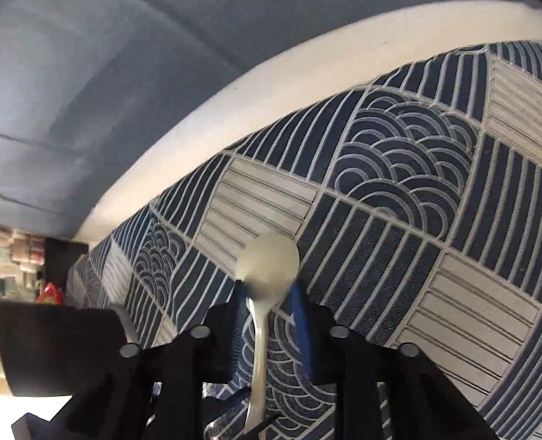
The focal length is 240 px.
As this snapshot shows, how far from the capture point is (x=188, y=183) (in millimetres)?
180

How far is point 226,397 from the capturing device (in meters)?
0.119

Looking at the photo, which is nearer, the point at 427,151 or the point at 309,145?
the point at 427,151

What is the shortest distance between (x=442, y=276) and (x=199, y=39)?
0.197 meters

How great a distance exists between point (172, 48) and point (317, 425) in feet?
0.826

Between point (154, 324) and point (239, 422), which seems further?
point (154, 324)

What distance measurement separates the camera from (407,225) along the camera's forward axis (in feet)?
0.311

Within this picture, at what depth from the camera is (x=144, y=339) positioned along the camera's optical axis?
0.182m

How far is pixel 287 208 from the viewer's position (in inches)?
5.11

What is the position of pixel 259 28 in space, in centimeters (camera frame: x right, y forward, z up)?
(-0.6, 12.3, 13.1)

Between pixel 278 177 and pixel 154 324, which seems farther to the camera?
pixel 154 324

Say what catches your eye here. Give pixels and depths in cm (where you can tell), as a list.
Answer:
- black utensil holder [57,350]
- grey-blue padded backdrop [111,49]
- spoon [268,265]: 12.5 cm

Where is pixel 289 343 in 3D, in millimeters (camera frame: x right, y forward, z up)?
(10, 113, -65)

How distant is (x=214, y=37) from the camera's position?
0.124 meters

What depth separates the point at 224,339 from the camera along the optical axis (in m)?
0.078

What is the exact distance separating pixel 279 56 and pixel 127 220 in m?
0.228

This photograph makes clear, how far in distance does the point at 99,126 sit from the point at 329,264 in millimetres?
227

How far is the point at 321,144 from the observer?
12.5cm
